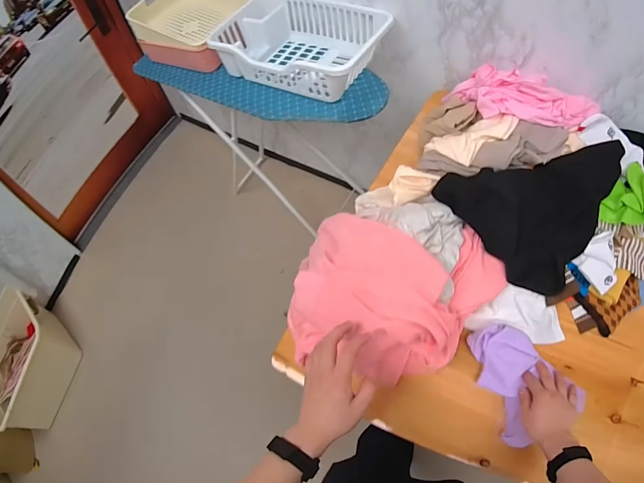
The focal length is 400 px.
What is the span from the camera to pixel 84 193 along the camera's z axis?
1807mm

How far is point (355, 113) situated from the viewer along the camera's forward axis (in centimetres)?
84.2

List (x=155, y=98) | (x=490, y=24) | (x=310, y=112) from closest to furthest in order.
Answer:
(x=490, y=24)
(x=310, y=112)
(x=155, y=98)

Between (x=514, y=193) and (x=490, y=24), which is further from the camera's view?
(x=490, y=24)

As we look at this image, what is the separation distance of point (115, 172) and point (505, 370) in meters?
2.089

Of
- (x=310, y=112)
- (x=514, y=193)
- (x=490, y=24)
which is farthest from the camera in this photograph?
(x=310, y=112)

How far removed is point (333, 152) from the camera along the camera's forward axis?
147.5 cm

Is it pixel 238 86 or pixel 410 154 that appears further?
pixel 238 86

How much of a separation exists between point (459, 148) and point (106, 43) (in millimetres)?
1646

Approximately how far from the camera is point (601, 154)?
1.945 feet

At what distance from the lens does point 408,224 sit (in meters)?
0.602

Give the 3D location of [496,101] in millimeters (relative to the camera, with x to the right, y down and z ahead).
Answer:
(321, -267, 665)

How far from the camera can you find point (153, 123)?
207.2 cm

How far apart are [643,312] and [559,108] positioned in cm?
43.7

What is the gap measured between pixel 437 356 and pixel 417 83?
67.9cm

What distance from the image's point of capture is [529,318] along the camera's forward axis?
616 mm

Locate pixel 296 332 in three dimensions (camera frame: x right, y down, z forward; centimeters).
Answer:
(-4.9, 15.9, 68.7)

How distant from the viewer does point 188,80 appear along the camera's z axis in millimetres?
1029

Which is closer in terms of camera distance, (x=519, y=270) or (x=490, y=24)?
(x=519, y=270)

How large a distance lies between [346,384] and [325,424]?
0.184 ft

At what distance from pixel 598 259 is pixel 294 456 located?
1.931ft

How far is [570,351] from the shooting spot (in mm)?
587

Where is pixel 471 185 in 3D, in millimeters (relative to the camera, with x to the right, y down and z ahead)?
(227, -85, 573)
